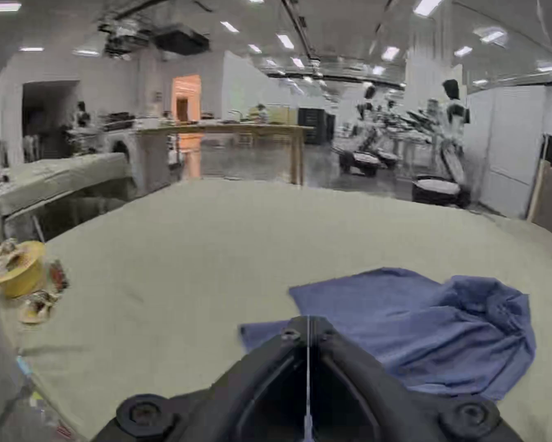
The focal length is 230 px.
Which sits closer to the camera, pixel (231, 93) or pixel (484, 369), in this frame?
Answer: pixel (484, 369)
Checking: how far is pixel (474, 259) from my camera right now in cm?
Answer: 49 centimetres
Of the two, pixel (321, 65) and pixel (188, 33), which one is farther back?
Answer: pixel (321, 65)
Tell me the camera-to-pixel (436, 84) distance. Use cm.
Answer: 413 centimetres
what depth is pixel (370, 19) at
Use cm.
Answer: 537 centimetres
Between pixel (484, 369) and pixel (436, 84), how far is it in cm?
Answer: 640 centimetres
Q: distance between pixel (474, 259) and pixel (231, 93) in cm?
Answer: 786 centimetres
